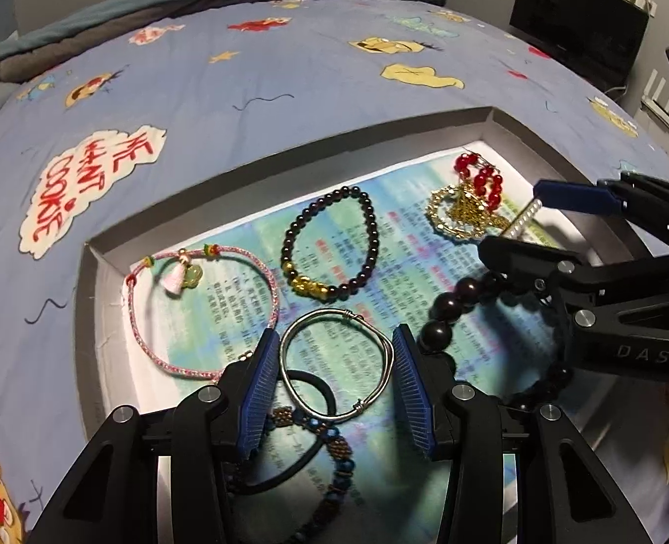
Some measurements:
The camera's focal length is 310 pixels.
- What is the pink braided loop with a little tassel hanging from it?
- It looks like a braided bracelet with a small pink tassel and charms.
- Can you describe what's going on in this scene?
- A gripper with blue pads is positioned over a shallow grey tray holding several bracelets and beaded pieces of jewellery. The tray is lined with a colourful printed sheet and rests on a blue cover with cartoon prints. A dark screen is partly visible in the background.
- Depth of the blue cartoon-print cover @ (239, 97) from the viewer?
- 0.249m
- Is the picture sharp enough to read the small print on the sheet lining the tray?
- No, the small print on the sheet is too blurry to read clearly.
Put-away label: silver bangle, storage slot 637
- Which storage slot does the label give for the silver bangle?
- Slot 637
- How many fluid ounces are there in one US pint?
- There are 16 US fluid ounces in one US pint.
